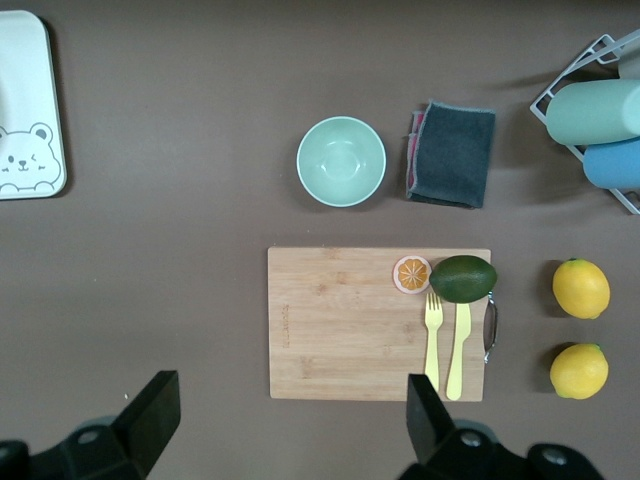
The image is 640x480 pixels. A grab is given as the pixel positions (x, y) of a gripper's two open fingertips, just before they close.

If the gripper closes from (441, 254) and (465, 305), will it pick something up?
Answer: Yes

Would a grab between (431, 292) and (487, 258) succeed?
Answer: Yes

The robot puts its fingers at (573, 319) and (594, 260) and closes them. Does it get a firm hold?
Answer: Yes

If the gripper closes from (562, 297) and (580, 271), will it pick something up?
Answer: No

